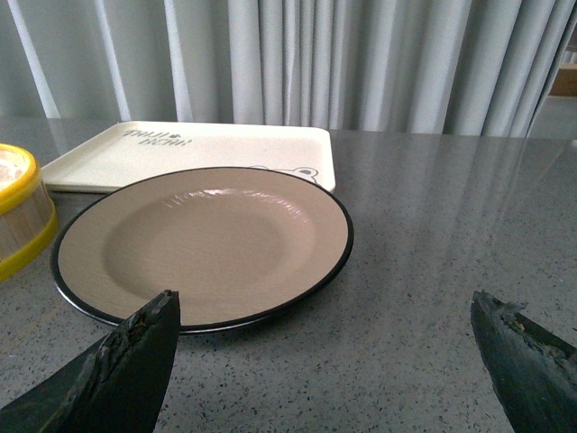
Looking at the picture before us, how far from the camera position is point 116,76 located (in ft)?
2.166

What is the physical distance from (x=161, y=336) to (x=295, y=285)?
15.5 centimetres

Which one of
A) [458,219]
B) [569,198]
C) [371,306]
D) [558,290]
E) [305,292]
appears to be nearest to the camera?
[305,292]

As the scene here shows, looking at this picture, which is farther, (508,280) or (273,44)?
(273,44)

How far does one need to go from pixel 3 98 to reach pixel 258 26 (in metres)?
0.565

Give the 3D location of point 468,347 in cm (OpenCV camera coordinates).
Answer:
(12.3, 8.6, 24.3)

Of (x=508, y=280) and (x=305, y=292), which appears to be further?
(x=508, y=280)

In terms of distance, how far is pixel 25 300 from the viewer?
27.7 centimetres

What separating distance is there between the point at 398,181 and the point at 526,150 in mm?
291

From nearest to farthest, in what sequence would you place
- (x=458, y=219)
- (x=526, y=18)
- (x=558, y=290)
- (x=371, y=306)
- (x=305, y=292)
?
(x=305, y=292) → (x=371, y=306) → (x=558, y=290) → (x=458, y=219) → (x=526, y=18)

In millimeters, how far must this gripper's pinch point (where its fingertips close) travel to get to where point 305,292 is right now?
125

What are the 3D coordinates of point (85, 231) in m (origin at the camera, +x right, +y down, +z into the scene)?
(-0.159, 0.008, 0.279)

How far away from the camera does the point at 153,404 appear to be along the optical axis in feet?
0.285

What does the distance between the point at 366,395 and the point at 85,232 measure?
0.236 m

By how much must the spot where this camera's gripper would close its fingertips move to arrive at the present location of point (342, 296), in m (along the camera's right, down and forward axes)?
(0.035, 0.037, 0.186)

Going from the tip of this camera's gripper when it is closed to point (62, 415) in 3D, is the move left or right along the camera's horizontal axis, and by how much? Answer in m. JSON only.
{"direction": "left", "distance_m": 0.045}

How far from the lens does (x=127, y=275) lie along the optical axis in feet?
0.877

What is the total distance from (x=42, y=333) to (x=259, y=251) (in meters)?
0.167

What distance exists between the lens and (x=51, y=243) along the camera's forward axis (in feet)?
1.132

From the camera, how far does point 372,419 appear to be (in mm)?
199

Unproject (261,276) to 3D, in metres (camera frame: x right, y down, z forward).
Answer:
(-0.022, 0.043, 0.280)

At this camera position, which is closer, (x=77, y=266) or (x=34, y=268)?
(x=77, y=266)

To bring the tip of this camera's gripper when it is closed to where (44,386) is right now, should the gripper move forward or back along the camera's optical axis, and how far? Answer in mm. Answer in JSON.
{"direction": "back", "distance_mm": 36}

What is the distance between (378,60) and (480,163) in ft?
0.831

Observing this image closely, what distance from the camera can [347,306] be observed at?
27.7cm

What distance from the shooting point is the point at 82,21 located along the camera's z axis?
0.655 meters

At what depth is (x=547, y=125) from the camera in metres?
0.692
